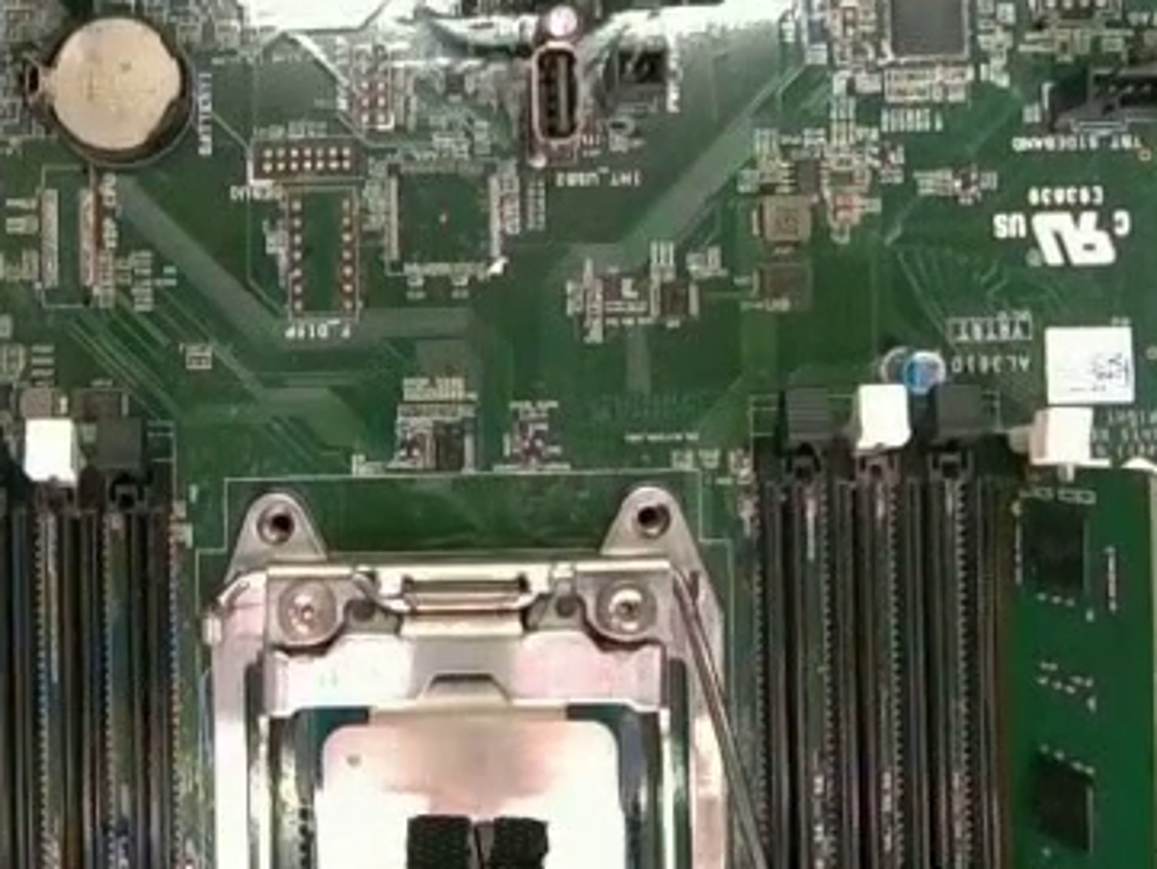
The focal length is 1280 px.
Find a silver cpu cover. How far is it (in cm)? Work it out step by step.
Position in the image: (450, 614)
Edge pixels: (216, 755), (719, 743)
Apparent size = √((719 - 216)² + (755 - 743)²) = 503 px
Physical size ≈ 7.4 cm
Distance = focal length × physical size / apparent size = 1280 × 7.4 / 503 = 18.8 cm
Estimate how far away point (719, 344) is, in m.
0.19
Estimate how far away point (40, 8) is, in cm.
19.5
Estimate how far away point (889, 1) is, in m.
0.19
